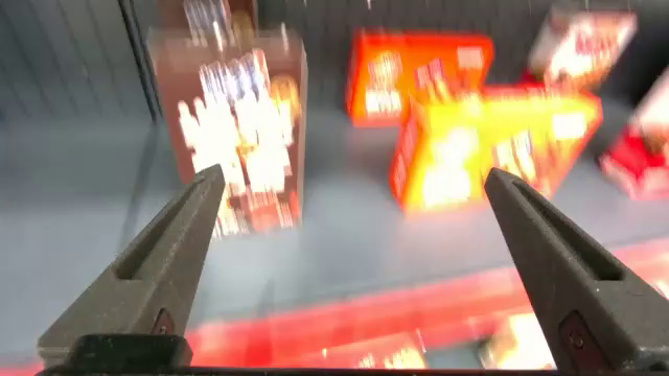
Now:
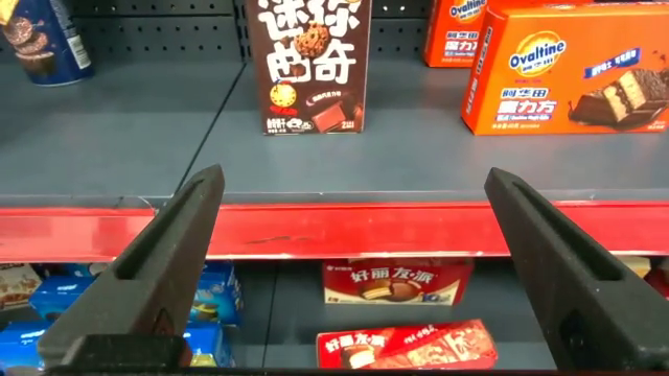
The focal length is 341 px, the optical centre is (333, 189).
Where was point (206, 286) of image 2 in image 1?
hidden
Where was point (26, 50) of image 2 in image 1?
out of view
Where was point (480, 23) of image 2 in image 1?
[397, 83]
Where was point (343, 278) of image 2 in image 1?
hidden
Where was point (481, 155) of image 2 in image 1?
[413, 235]
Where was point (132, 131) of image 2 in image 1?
[26, 242]
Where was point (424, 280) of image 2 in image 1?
hidden
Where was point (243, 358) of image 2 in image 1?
out of view
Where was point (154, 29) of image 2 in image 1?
[35, 88]
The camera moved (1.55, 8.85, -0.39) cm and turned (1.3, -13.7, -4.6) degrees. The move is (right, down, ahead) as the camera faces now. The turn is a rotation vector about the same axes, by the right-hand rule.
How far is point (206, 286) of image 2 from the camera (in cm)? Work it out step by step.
Match in image 1: hidden, so can't triangulate
Depth: about 54.5 cm
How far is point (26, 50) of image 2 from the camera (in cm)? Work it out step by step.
Match in image 1: out of view, so can't triangulate
Depth: about 37.8 cm
